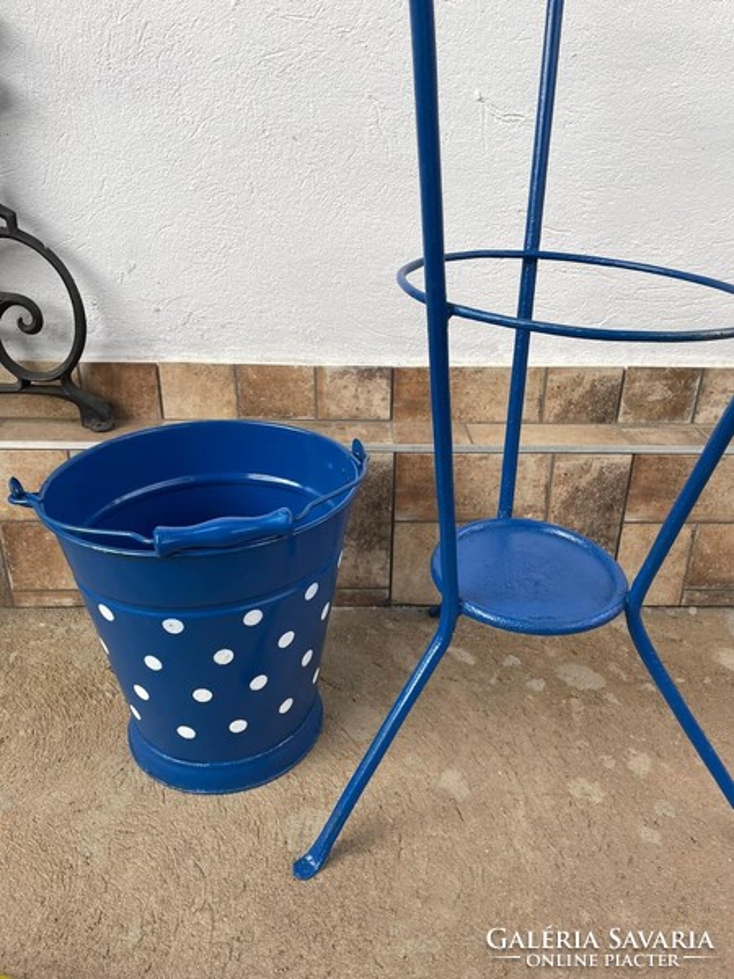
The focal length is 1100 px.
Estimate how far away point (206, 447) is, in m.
1.143
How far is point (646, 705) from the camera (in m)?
1.190
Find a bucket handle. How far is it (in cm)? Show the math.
Pixel: (198, 531)
Edge pixels: (8, 501), (358, 485)
Size in the image = sqrt((358 - 8)^2 + (501 - 485)^2) = 350 px
Physical size: about 28.1 cm
Distance = focal length * physical size / size in the image = 1100 * 28.1 / 350 = 88.3 cm
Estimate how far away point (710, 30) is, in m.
1.156
